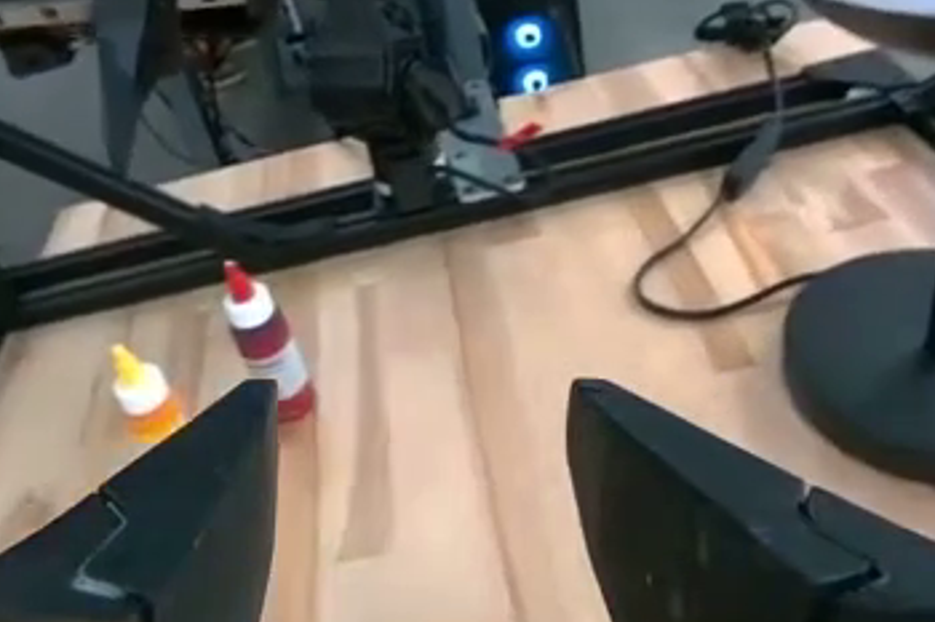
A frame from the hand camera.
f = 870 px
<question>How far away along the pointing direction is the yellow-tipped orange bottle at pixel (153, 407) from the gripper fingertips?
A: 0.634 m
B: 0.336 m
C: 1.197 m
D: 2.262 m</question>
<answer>B</answer>
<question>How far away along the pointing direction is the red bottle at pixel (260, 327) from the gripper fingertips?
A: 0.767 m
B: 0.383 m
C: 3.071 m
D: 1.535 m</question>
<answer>B</answer>
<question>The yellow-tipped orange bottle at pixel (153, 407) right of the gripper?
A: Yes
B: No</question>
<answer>B</answer>
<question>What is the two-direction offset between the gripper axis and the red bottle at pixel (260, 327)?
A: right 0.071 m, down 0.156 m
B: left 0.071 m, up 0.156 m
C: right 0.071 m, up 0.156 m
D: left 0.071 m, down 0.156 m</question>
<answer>D</answer>
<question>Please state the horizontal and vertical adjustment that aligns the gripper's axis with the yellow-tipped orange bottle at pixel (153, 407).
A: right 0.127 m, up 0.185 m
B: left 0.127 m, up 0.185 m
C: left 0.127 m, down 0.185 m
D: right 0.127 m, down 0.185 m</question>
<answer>C</answer>
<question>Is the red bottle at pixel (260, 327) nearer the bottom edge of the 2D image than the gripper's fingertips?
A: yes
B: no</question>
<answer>B</answer>
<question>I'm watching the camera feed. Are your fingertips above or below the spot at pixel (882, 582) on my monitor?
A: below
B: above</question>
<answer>B</answer>
